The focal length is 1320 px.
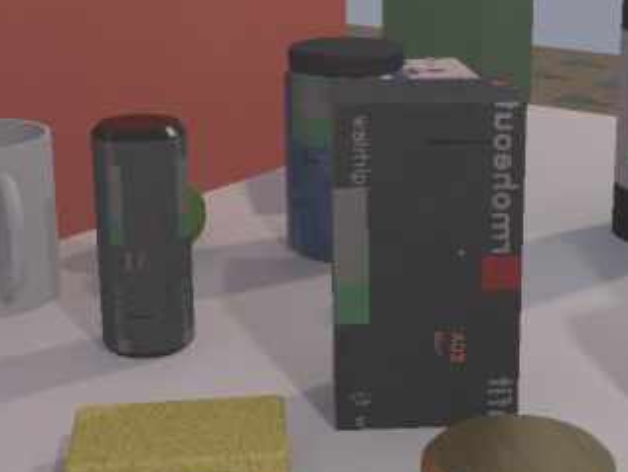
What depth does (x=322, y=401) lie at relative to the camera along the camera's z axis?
0.711 metres

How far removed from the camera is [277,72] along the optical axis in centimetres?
147.4

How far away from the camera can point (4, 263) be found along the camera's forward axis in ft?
2.728

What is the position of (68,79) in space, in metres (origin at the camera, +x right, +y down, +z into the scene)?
(-0.226, -0.145, 1.238)

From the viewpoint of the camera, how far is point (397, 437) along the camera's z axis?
2.192 feet

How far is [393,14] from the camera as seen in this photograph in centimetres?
292.5

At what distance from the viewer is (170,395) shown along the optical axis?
72.3cm

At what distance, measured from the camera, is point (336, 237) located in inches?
25.38

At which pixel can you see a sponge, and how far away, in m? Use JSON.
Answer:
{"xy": [178, 455], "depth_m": 0.604}

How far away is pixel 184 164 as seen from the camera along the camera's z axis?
753mm
